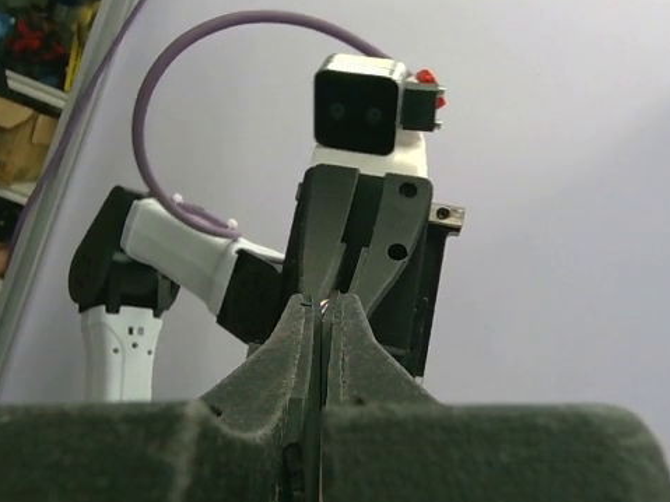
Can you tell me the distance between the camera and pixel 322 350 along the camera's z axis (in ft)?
0.347

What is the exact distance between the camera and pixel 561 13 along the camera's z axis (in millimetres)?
714

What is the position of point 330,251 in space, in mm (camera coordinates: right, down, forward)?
(-1, 0, 213)

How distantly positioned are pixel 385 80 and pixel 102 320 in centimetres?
38.6

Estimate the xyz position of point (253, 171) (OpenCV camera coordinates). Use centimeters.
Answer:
(-10.7, -10.5, 72.6)

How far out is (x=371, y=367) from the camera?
92 millimetres

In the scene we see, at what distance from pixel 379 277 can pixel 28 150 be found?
2196mm

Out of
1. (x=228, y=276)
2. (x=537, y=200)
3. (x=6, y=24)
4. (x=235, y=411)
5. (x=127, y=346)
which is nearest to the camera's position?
(x=235, y=411)

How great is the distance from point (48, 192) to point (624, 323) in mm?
812

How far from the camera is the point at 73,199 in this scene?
0.729m

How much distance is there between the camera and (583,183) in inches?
29.57

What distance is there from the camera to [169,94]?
710 millimetres

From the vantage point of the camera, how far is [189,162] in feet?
2.369

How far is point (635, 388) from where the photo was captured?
0.805 meters

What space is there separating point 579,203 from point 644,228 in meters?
0.105

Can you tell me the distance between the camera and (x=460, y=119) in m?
0.732

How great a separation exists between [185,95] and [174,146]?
67 millimetres

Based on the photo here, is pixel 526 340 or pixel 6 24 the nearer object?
pixel 526 340

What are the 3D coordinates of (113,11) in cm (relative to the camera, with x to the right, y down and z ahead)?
(-27.2, -29.5, 67.2)

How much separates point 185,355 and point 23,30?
2.012 meters

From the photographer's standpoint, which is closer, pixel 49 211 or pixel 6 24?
pixel 49 211

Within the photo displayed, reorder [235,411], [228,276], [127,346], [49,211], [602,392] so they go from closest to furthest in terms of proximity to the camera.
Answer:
[235,411] → [228,276] → [127,346] → [49,211] → [602,392]
